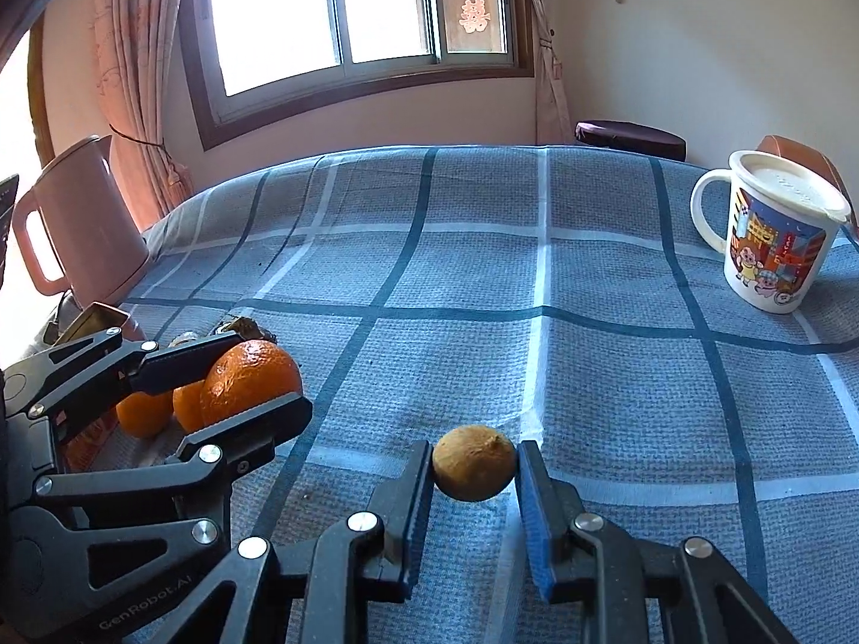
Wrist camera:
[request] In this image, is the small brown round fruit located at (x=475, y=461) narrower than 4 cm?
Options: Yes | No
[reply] Yes
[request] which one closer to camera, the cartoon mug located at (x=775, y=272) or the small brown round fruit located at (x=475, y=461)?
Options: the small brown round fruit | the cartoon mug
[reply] the small brown round fruit
